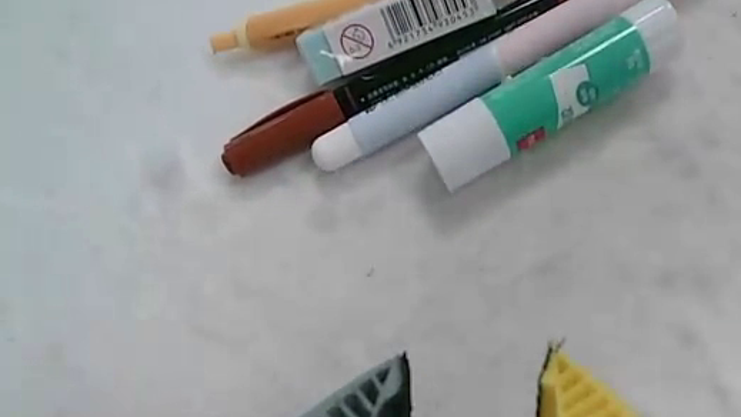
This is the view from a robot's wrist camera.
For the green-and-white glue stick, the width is 0.019 m.
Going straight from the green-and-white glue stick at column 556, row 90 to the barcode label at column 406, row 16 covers 0.056 m.
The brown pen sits 0.209 m from the camera.
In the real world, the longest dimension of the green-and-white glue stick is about 0.085 m.
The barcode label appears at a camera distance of 0.207 m.
